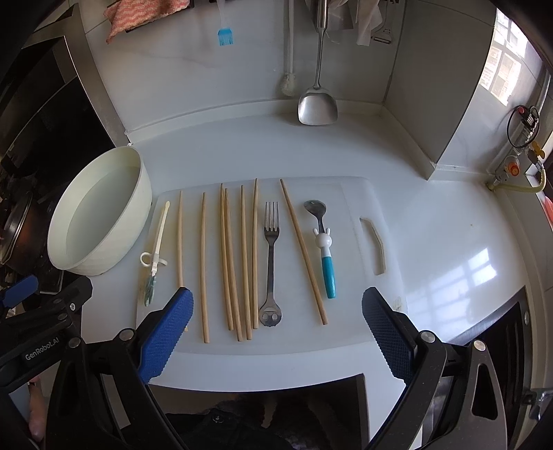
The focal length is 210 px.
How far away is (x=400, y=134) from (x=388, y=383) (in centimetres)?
54.5

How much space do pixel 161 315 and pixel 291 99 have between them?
0.553 metres

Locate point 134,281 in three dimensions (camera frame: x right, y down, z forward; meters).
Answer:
(-0.235, 0.074, 0.286)

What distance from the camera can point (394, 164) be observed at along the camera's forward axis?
403mm

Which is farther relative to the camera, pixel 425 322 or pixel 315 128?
pixel 315 128

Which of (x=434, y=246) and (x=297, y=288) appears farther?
(x=434, y=246)

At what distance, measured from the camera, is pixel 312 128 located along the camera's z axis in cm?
45.5

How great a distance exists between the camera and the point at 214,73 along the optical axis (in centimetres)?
38.1

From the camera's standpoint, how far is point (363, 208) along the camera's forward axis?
33.2 centimetres

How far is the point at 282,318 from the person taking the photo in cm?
25.4

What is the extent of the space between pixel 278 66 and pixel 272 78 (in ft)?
0.117

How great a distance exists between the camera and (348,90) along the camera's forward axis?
0.452 meters

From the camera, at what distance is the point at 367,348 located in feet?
0.764

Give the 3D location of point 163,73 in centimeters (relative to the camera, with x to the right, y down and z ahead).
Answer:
(-27.5, -39.1, 34.3)

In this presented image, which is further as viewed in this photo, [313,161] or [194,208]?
[313,161]

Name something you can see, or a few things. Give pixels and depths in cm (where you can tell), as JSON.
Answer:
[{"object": "blue silicone brush", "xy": [225, 36]}, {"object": "teal handle", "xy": [327, 263], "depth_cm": 27.4}, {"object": "metal fork", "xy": [271, 242], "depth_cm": 30.2}, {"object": "white cutting board", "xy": [349, 208], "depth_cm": 33.3}, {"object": "metal spatula", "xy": [318, 104], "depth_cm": 41.1}, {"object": "cream round basin", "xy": [100, 222], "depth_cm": 32.2}]

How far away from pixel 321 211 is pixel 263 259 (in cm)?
11.6

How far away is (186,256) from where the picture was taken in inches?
11.71
